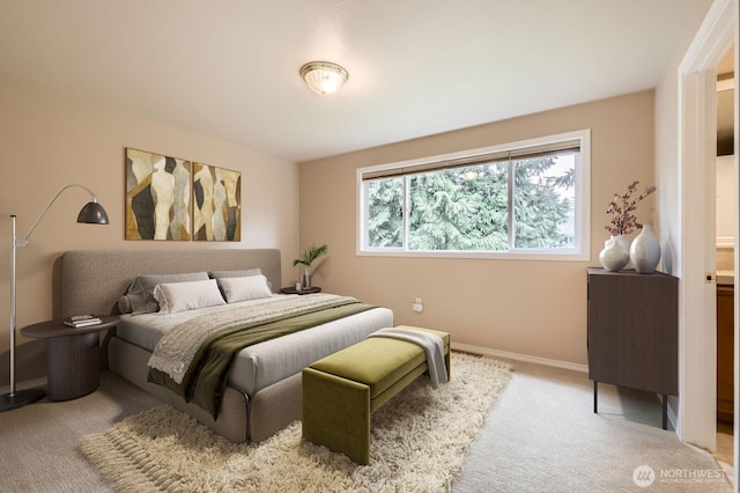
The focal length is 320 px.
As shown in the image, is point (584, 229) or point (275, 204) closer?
point (584, 229)

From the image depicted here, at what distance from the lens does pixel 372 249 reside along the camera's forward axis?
4578mm

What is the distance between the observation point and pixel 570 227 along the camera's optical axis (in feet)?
10.5

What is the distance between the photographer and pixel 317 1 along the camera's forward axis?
5.84 ft

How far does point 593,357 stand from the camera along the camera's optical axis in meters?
2.30

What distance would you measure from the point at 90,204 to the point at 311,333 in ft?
6.65

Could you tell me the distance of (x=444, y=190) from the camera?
4.02 metres

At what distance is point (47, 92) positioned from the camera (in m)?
2.79

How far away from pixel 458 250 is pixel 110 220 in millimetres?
3729

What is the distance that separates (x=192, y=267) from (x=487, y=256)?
11.1ft

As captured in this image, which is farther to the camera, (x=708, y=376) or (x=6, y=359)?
(x=6, y=359)

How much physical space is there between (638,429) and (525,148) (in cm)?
258

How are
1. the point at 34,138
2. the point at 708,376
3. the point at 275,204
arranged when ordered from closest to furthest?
1. the point at 708,376
2. the point at 34,138
3. the point at 275,204

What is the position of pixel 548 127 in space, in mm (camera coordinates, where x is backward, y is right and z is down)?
(-3225, 1810, -1201)

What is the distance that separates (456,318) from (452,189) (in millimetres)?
1577

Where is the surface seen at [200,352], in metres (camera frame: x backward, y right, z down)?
(-2.09, -1.11, 0.70)

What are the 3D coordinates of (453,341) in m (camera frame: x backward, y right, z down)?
(-3.77, 0.99, 1.13)

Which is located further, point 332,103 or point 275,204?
point 275,204

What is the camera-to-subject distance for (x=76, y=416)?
224cm

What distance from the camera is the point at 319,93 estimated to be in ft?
8.46

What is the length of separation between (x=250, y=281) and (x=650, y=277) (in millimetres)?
3640

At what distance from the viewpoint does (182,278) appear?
3361mm

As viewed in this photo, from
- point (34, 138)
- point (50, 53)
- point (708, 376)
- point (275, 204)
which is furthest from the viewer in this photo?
point (275, 204)
